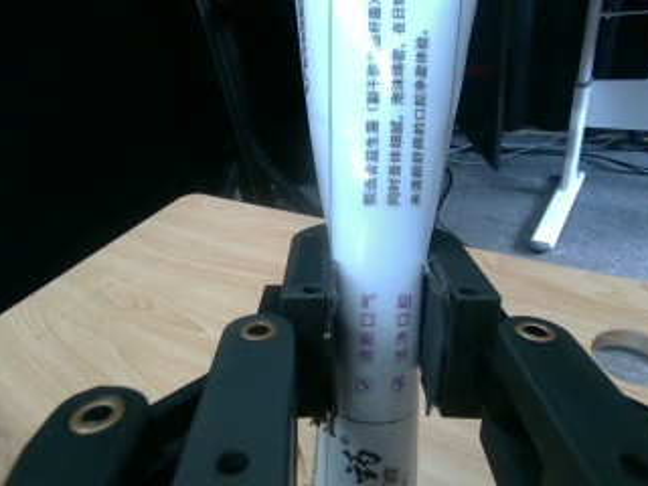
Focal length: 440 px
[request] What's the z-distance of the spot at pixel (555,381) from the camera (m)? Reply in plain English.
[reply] Depth: 0.059m.
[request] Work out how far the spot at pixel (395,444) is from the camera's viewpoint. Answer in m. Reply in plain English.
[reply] Somewhere near 0.094m.
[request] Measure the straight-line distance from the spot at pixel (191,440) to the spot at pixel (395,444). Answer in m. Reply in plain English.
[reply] approx 0.057m
